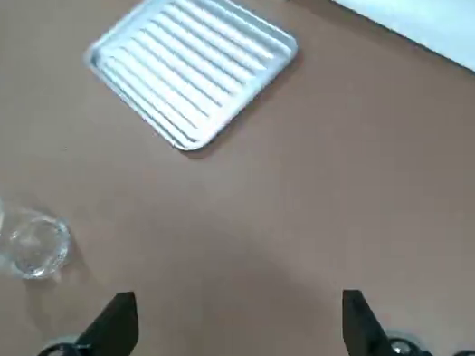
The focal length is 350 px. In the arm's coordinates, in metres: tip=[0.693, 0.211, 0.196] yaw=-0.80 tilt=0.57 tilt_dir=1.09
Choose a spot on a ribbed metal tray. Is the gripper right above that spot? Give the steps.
Ribbed metal tray: at (189, 57)
Where the gripper would land: (294, 309)
Error right in the image ≈ -0.127 m
Error up in the image ≈ 0.317 m
Image right, in the arm's axes = (cos(yaw), sin(yaw)) = (cos(-0.80), sin(-0.80)) = (0.697, -0.717)
Image up, in the arm's axes = (-sin(yaw), cos(yaw)) = (0.717, 0.697)
Move = error right × image right + error up × image up = -0.127 × (0.697, -0.717) + 0.317 × (0.717, 0.697) = (0.139, 0.312) m
Target = tip + move = (0.693, 0.211) + (0.139, 0.312) = (0.832, 0.523) m
Distance to move = √(0.139² + 0.312²) = 0.342 m
Lined up (within 0.02 m)? 0.342 ≥ 0.02, so no
